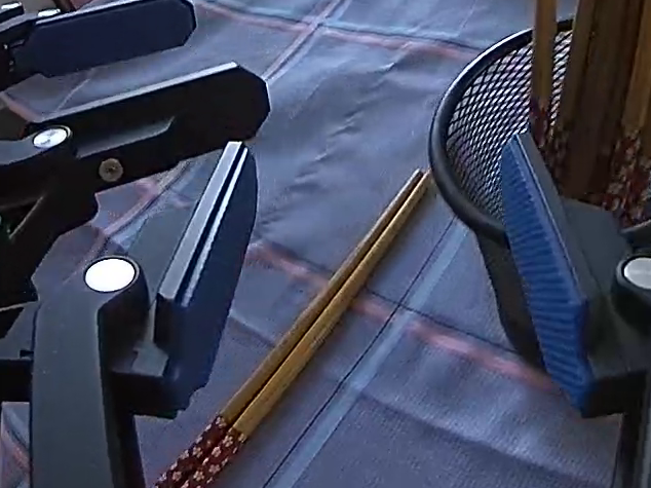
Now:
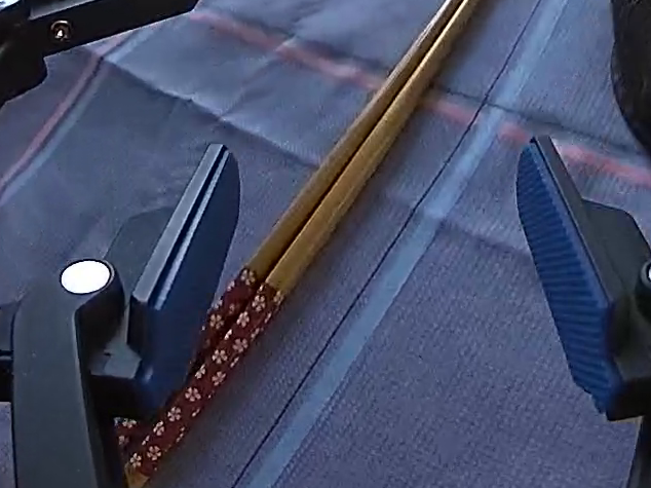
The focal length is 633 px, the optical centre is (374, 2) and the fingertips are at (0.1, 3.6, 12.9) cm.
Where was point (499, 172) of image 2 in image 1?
[405, 355]
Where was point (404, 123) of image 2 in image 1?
[339, 317]
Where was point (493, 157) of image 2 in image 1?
[402, 346]
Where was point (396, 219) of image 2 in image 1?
[328, 389]
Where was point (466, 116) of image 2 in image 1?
[385, 315]
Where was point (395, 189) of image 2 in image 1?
[329, 367]
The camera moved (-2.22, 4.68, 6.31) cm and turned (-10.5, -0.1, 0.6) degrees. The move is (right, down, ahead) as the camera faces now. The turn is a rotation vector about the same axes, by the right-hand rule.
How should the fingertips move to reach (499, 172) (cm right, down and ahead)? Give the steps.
Same point in image 1: (405, 355)
Lens distortion: large, but it mostly cancels out here
Corrected for the turn = (405, 355) rotated by (10.5, 0.1, -0.6) degrees = (406, 215)
Parallax in x = 406 - 499 = -93 px
Pixels from centre = 406 - 374 = 32 px
Depth = (focal length * move right - pixels from centre * move ahead) / parallax = (633 * (-2.22) - 32 * 6.31) / (-93) = (-1405.26 - 201.92) / (-93) = -1607.18 / (-93) = 17.3 cm
Right of the camera: about 3.6 cm
Down from the camera: about 4.8 cm
Offset = (right, down, depth) - fingertips = (3.6, 4.8, 17.3) - (0.1, 3.6, 12.9) = (3.5, 1.2, 4.4) cm
Between the fingers? no
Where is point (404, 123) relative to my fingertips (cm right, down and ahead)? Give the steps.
Same point in image 1: (339, 317)
Lens distortion: too large to triangulate
Depth by eye: about 19.4 cm
Right of the camera = (x - centre x) * depth / focal length = (404 - 374) * 19.4 / 633 = 0.9 cm
Down from the camera = (y - centre y) * depth / focal length = (123 - 2) * 19.4 / 633 = 3.7 cm
Offset = (right, down, depth) - fingertips = (0.9, 3.7, 19.4) - (0.1, 3.6, 12.9) = (0.8, 0.1, 6.5) cm
Between the fingers? no
